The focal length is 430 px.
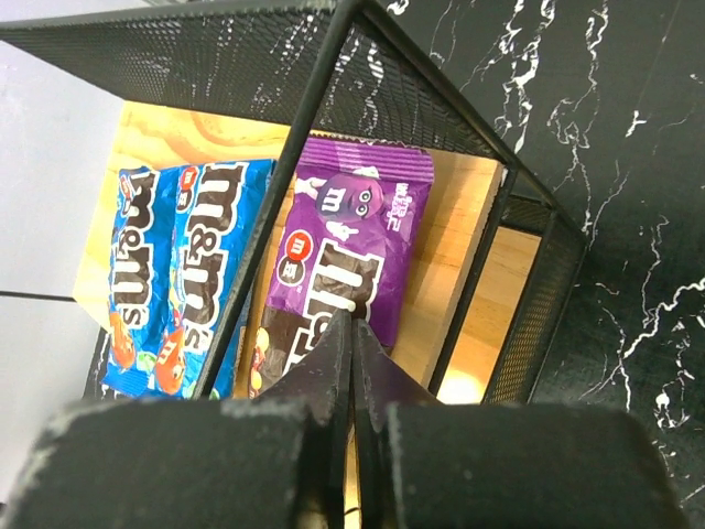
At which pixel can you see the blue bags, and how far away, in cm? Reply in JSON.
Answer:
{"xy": [176, 274], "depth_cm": 20.1}

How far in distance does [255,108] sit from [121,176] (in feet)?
0.357

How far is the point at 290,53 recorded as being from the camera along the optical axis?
0.351 ft

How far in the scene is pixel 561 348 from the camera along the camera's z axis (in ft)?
0.889

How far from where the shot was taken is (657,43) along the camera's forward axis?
258 mm

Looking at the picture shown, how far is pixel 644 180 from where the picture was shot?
0.833 feet

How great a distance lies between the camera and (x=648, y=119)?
257 millimetres

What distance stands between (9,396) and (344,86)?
0.772m

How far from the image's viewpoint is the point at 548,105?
292mm

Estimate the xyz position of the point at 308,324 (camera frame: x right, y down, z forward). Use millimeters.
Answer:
(-16, 19, 147)

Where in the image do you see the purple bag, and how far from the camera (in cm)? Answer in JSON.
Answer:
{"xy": [353, 220], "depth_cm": 14.4}

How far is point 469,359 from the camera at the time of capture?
0.291 meters

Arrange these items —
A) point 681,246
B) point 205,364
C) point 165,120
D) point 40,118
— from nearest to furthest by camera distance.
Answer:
point 205,364
point 681,246
point 165,120
point 40,118

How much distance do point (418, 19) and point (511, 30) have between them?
0.289 ft

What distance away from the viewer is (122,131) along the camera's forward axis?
0.300m

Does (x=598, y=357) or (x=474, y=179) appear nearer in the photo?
(x=474, y=179)

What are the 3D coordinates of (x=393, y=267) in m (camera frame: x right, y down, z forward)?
(0.012, -0.001, 0.139)

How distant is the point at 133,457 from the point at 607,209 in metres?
0.294

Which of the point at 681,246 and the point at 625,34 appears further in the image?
the point at 625,34
